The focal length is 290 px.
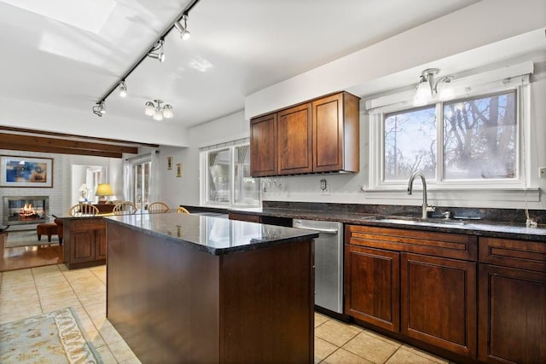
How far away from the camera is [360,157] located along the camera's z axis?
2.98 metres

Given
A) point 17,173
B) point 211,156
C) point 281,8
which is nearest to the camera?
point 281,8

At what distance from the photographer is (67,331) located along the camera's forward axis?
2.29 meters

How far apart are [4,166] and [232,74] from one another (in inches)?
331

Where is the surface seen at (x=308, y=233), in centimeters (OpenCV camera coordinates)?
(19, 27, 153)

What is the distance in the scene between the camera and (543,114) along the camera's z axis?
202 centimetres

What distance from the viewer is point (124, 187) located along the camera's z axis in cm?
843

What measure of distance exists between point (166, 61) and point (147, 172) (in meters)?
5.08

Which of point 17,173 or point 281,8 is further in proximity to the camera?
point 17,173

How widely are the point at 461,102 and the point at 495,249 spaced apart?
1.33m

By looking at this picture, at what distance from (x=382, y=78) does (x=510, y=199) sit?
1.35 meters

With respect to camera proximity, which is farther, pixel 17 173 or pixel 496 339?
pixel 17 173

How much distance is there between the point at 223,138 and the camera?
488 centimetres

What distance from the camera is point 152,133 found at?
17.3 ft

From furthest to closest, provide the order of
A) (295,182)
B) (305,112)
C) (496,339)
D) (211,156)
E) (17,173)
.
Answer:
(17,173)
(211,156)
(295,182)
(305,112)
(496,339)

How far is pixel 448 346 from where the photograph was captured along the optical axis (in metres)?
1.87

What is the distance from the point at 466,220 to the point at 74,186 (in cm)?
1058

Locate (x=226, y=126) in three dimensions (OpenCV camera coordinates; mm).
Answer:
(-781, -931, 4859)

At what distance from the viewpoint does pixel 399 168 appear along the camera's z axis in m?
2.81

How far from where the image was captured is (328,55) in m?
2.72

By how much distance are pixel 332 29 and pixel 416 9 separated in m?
0.60

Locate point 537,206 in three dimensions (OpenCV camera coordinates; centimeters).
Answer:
(184, 17, 201)

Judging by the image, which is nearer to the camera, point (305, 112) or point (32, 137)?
point (305, 112)
